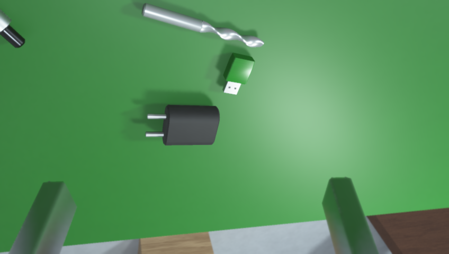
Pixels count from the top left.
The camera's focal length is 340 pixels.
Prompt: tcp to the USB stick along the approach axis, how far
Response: About 14.6 centimetres, forward only.

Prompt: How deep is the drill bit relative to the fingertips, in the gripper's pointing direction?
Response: Something like 14.1 centimetres.

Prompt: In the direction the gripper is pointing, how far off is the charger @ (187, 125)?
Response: 12.5 centimetres ahead.

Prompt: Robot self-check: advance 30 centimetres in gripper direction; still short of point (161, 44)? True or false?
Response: False

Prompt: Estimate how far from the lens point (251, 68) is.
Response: About 27.0 centimetres from the camera.

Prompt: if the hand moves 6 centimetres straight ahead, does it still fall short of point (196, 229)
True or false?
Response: True

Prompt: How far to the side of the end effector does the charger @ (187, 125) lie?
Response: My estimate is 1.8 centimetres left.

